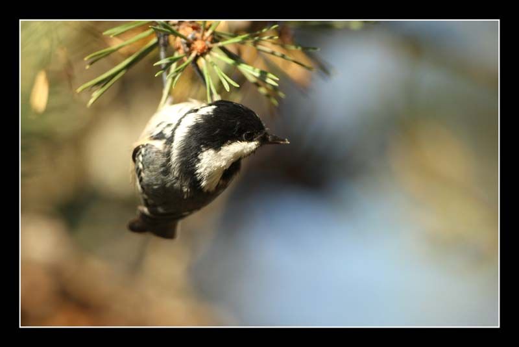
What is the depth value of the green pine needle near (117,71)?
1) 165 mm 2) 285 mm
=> 2
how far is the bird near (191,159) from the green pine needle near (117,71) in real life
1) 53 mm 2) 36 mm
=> 1
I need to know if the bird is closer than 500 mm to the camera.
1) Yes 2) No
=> 1
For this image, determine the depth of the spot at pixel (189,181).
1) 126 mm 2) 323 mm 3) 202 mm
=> 2
